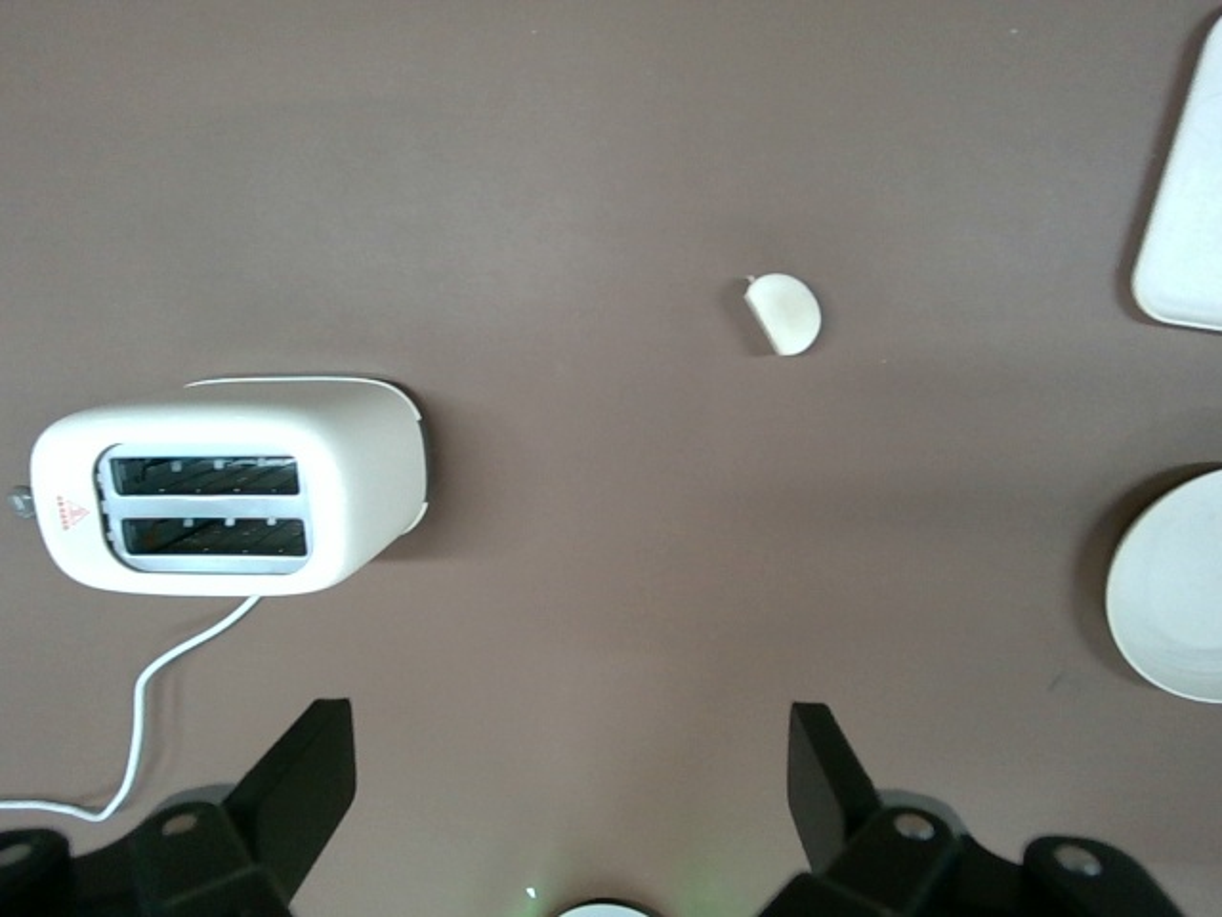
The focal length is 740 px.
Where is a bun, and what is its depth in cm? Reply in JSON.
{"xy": [783, 316], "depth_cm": 54.5}
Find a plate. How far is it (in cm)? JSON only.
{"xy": [1175, 583], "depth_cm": 59.8}
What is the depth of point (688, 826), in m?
0.686
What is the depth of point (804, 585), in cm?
62.7
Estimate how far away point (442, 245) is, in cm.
58.7
